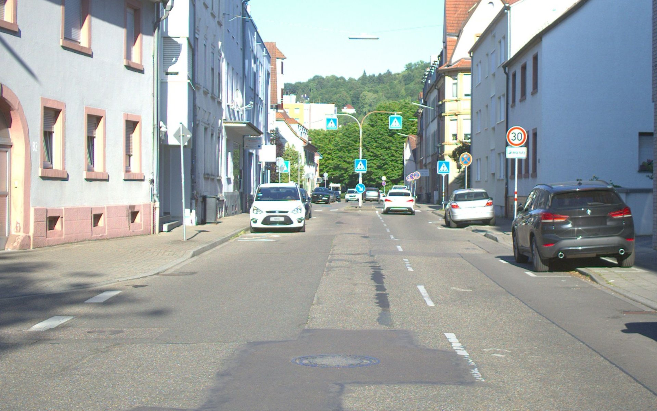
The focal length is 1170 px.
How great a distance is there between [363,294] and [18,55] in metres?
11.0

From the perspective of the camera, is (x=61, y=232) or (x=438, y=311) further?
(x=61, y=232)

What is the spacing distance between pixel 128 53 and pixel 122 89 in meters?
0.99

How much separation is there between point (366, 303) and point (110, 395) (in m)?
7.35

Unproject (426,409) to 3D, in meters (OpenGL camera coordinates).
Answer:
(0.70, -1.44, -8.19)

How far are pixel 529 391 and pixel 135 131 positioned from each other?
2329cm

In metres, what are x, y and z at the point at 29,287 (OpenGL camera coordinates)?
(-4.41, -1.27, -17.41)

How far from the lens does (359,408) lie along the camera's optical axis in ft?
26.8

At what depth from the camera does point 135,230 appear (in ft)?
101

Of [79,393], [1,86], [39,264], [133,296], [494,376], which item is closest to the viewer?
[79,393]

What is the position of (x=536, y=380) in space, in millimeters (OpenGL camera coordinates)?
(1723, -1461, -9628)

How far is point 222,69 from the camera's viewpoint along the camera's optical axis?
1864 inches

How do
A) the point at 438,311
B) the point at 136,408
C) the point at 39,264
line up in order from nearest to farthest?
the point at 136,408 < the point at 438,311 < the point at 39,264

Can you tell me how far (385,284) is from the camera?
18448 mm

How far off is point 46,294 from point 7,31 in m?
8.94

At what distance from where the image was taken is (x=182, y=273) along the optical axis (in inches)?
821

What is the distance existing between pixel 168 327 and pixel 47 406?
15.5 ft

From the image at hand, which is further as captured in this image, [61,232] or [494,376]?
[61,232]

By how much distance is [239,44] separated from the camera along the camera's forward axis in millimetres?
52737

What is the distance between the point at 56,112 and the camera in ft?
86.9

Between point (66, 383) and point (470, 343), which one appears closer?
point (66, 383)

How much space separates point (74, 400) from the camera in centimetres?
836

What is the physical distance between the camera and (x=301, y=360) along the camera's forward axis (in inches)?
401
